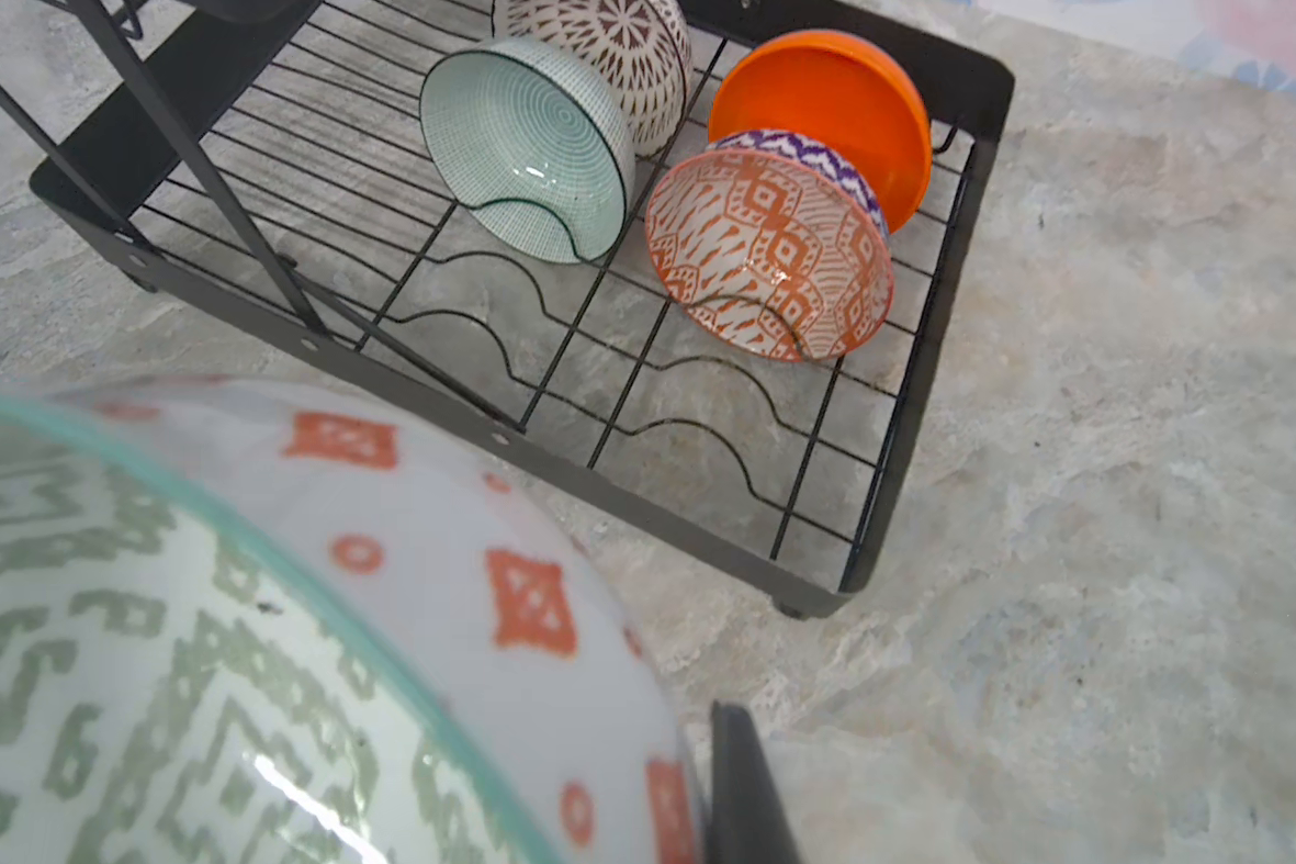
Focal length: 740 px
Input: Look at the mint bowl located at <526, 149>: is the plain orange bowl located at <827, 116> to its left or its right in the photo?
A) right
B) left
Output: A)
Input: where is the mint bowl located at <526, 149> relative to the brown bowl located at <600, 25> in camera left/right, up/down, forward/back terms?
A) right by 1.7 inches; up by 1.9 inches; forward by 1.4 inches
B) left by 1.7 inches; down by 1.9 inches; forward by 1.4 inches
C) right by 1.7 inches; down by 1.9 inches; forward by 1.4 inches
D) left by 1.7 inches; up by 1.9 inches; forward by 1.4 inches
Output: B)
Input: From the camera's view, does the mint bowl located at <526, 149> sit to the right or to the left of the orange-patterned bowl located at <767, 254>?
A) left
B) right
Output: A)
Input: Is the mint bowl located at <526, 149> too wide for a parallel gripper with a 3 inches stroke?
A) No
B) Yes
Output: B)
